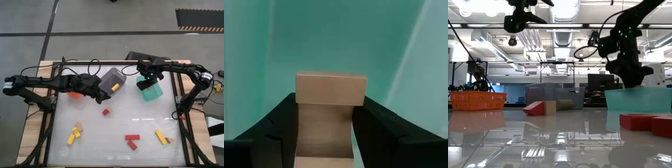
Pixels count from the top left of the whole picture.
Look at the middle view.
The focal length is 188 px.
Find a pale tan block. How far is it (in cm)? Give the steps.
Pixel: (330, 91)
Endpoints: (296, 86), (365, 89)
Span in pixels = √((365 - 296)² + (89 - 86)²) = 69 px
Real span ≈ 3.1 cm
Depth = focal length × real span / span in pixels = 188 × 3.1 / 69 = 8.4 cm
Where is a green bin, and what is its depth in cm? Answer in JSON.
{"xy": [347, 20], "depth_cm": 14.5}
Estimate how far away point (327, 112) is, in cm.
9.5
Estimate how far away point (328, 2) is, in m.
0.140
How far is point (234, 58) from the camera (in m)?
0.161
